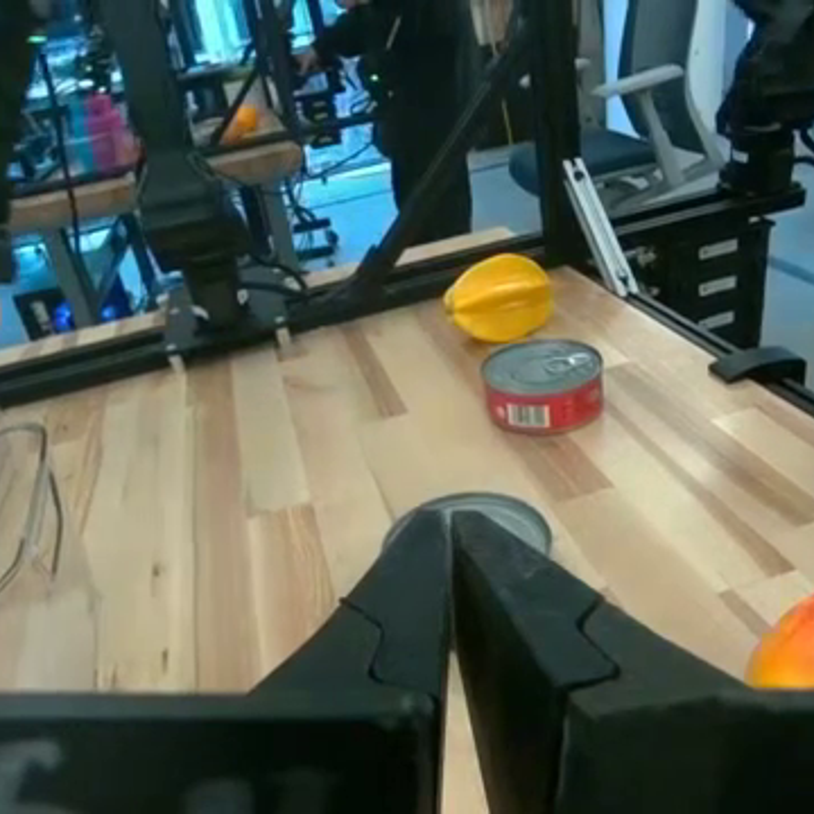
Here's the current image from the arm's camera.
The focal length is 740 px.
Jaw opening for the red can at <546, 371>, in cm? Roughly 7.7 centimetres
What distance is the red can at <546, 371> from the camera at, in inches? Roughly 20.0 inches
